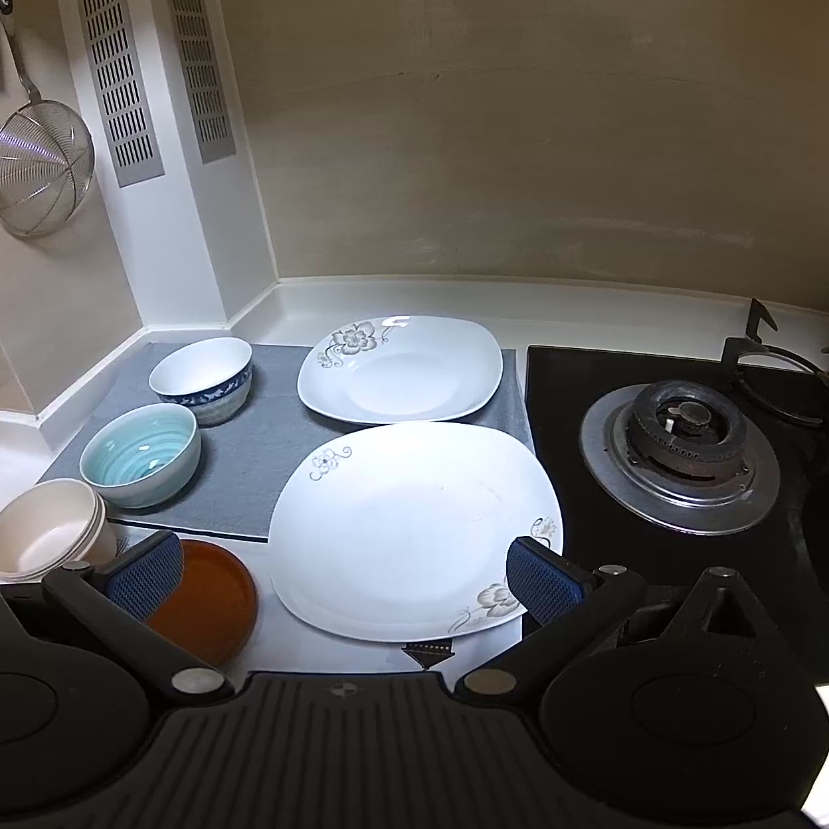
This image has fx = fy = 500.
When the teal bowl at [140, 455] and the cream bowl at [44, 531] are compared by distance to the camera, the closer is the cream bowl.
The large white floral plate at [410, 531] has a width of 21 centimeters.
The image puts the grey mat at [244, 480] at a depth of 44 centimeters.
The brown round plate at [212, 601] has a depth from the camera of 33 centimeters.
